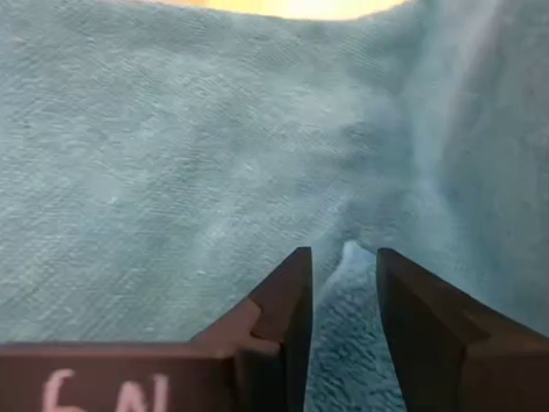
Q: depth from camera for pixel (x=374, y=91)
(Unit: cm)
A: Estimated at 15.9 cm.
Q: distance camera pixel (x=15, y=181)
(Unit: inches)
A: Roughly 4.5 in from the viewpoint.
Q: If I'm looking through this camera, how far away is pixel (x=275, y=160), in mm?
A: Depth: 138 mm.
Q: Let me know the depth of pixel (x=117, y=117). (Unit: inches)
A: Pixel (x=117, y=117) sits about 5.2 in away.
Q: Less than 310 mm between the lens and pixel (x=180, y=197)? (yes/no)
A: Yes
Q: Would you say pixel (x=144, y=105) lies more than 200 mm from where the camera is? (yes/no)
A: No
